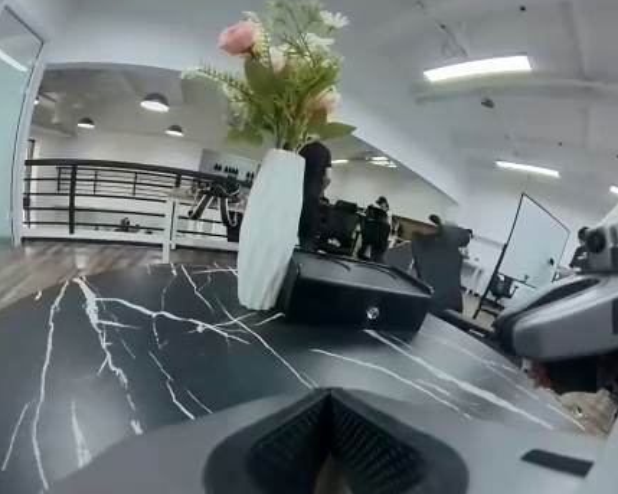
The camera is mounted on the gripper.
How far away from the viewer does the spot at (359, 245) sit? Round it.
roughly 313 cm
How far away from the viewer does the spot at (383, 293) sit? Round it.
roughly 30 cm
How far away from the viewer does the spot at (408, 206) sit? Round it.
roughly 526 cm
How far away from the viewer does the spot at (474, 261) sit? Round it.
roughly 437 cm
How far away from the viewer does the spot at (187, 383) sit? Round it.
roughly 15 cm
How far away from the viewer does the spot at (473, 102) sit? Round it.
roughly 289 cm
